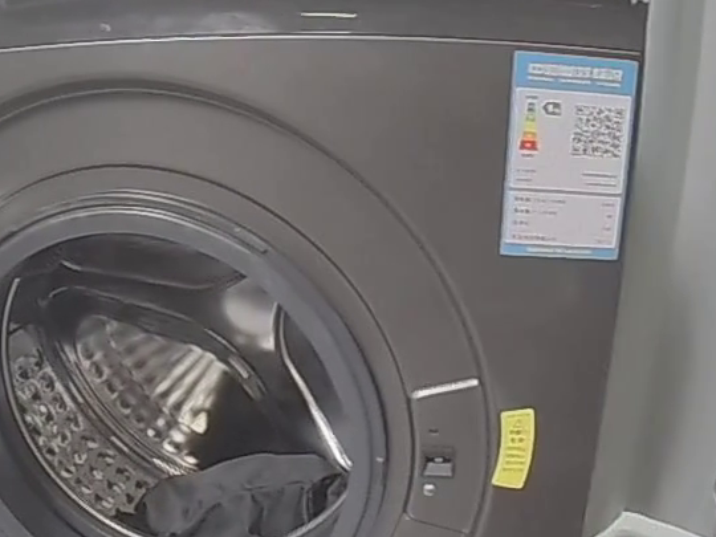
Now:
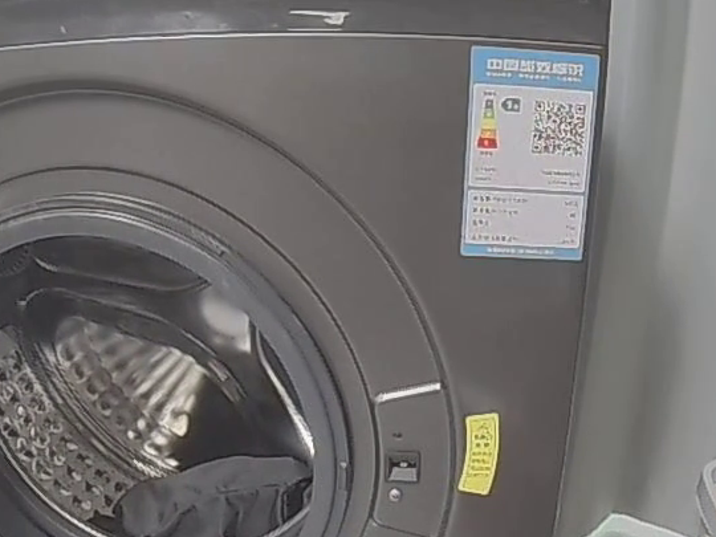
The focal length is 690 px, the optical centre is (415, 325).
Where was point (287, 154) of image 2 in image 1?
[330, 154]
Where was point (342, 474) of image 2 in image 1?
[378, 468]
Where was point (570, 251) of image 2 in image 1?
[607, 251]
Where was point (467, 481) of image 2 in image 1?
[501, 476]
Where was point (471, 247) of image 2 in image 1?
[511, 246]
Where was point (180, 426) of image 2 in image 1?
[200, 424]
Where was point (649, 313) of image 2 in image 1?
[661, 315]
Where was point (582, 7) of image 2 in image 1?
[622, 14]
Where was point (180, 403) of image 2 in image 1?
[200, 402]
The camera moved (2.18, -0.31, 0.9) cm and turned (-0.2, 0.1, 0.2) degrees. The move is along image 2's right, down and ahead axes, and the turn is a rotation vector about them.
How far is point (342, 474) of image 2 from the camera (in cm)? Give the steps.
In image 1: (378, 468)
Lens distortion: small
Without the rotation = (378, 468) rotated by (0.2, -0.1, -0.2) degrees = (377, 466)
Disparity in x = 377 − 342 = 35 px
Pixels from centre = 377 − 415 = -38 px
Depth = (focal length × move right − pixels from centre × move ahead) ÷ disparity = (690 × 2.18 − (-38) × 0.9) ÷ 35 = (1504.2 − (-34.2)) ÷ 35 = 1538.4 ÷ 35 = 44.0 cm
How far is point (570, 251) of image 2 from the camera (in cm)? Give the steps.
In image 1: (607, 251)
Lens distortion: small
Without the rotation = (607, 251) rotated by (0.2, -0.1, -0.2) degrees = (606, 248)
Disparity in x = 606 − 570 = 36 px
Pixels from centre = 606 − 415 = 191 px
Depth = (focal length × move right − pixels from centre × move ahead) ÷ disparity = (690 × 2.18 − 191 × 0.9) ÷ 36 = (1504.2 − 171.9) ÷ 36 = 1332.3 ÷ 36 = 37.0 cm
